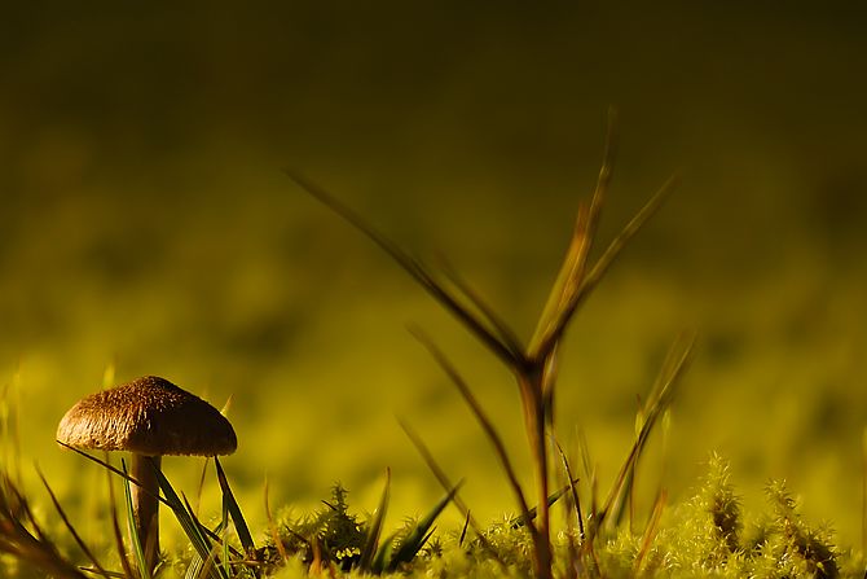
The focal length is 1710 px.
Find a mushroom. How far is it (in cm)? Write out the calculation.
Location: (146, 438)
Endpoints: (84, 397), (227, 454)
Size in the image = √((227 - 84)² + (454 - 397)²) = 154 px
Real size ≈ 1.7 cm
Depth = focal length × real size / size in the image = 1710 × 1.7 / 154 = 18.9 cm
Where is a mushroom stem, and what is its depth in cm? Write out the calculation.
Location: (146, 505)
Endpoints: (144, 456), (149, 574)
Size in the image = √((149 - 144)² + (574 - 456)²) = 118 px
Real size ≈ 1.4 cm
Depth = focal length × real size / size in the image = 1710 × 1.4 / 118 = 20.3 cm
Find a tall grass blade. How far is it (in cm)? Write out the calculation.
Location: (410, 538)
Endpoints: (375, 570), (461, 483)
Size in the image = √((461 - 375)² + (570 - 483)²) = 122 px
Real size ≈ 1.3 cm
Depth = focal length × real size / size in the image = 1710 × 1.3 / 122 = 18.2 cm
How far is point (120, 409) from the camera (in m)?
0.190
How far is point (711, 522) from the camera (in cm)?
19.9
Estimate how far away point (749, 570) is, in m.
0.190
